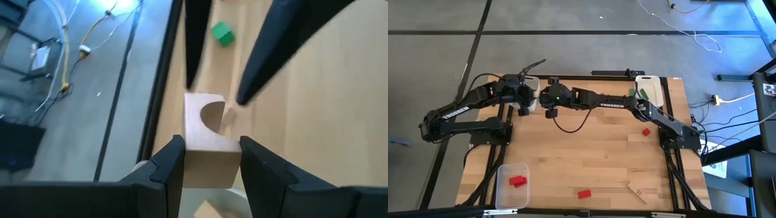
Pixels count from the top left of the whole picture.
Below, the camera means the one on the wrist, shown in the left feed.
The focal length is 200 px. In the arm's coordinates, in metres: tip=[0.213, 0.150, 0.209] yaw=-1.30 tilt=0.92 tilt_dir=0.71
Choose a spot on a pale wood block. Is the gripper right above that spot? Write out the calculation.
Pale wood block: at (206, 142)
Where the gripper would land: (214, 145)
Error right in the picture ≈ -0.002 m
Error up in the picture ≈ 0.001 m
Picture right, in the arm's axes = (cos(yaw), sin(yaw)) = (cos(-1.30), sin(-1.30)) = (0.267, -0.964)
Picture up, in the arm's axes = (-sin(yaw), cos(yaw)) = (0.964, 0.267)
Move = error right × picture right + error up × picture up = -0.002 × (0.267, -0.964) + 0.001 × (0.964, 0.267) = (0.000, 0.002) m
New position = tip + move = (0.213, 0.150) + (0.000, 0.002) = (0.213, 0.152) m
Length of the move = √(0.000² + 0.002²) = 0.002 m
Lined up (within 0.02 m)? 0.002 < 0.02, so yes
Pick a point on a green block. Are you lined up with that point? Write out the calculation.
Green block: at (221, 34)
Where the gripper would land: (214, 145)
Error right in the picture ≈ -0.047 m (as if seen from straight overhead; perspective puts the point's pixel right of the landing spot)
Error up in the picture ≈ 0.266 m
Picture right, in the arm's axes = (cos(yaw), sin(yaw)) = (cos(-1.30), sin(-1.30)) = (0.267, -0.964)
Picture up, in the arm's axes = (-sin(yaw), cos(yaw)) = (0.964, 0.267)
Move = error right × picture right + error up × picture up = -0.047 × (0.267, -0.964) + 0.266 × (0.964, 0.267) = (0.244, 0.116) m
New position = tip + move = (0.213, 0.150) + (0.244, 0.116) = (0.457, 0.266) m
Length of the move = √(0.244² + 0.116²) = 0.270 m
Lined up (within 0.02 m)? 0.270 ≥ 0.02, so no
